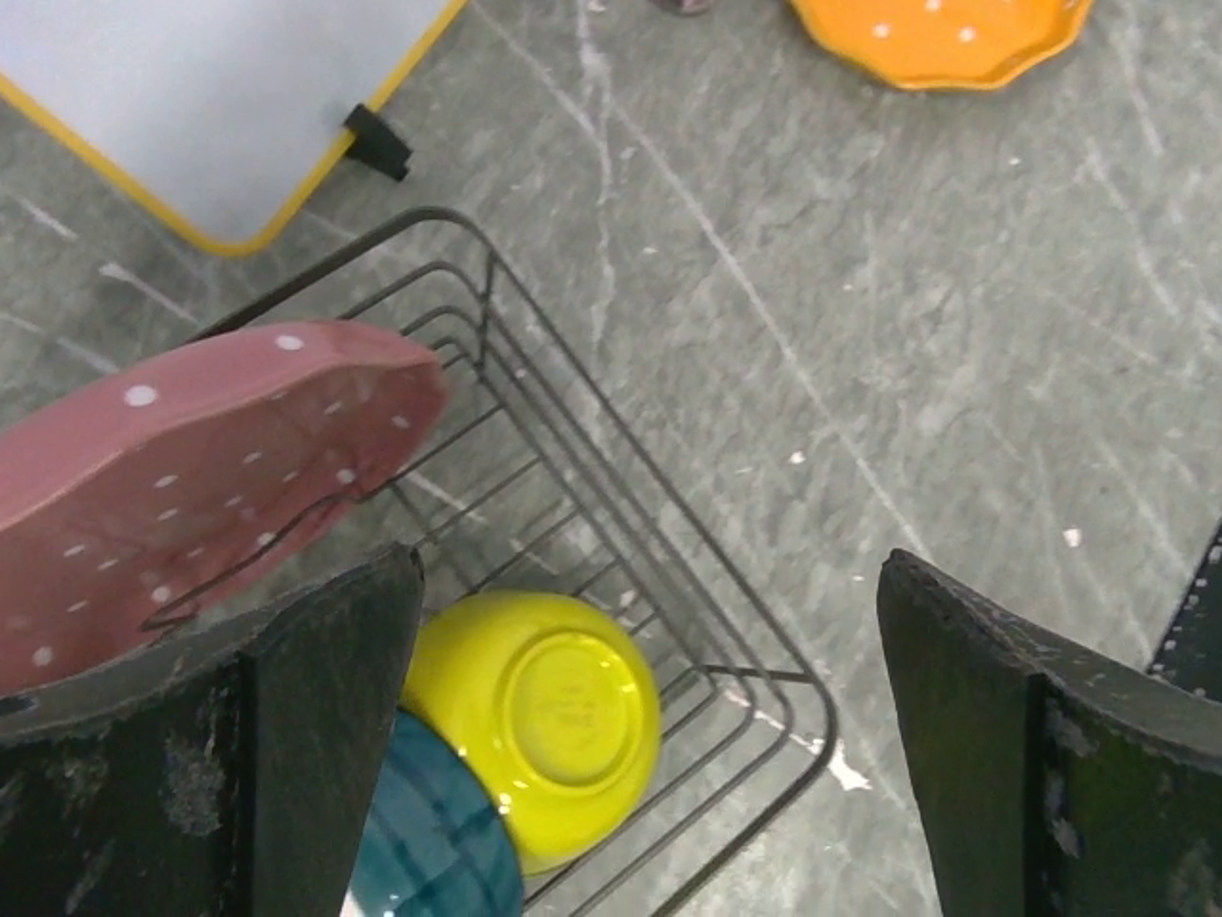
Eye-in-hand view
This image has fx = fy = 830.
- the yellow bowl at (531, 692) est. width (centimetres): 7.6
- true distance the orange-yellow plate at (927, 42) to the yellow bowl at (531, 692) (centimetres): 40.9
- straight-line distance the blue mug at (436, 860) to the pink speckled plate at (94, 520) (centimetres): 14.0
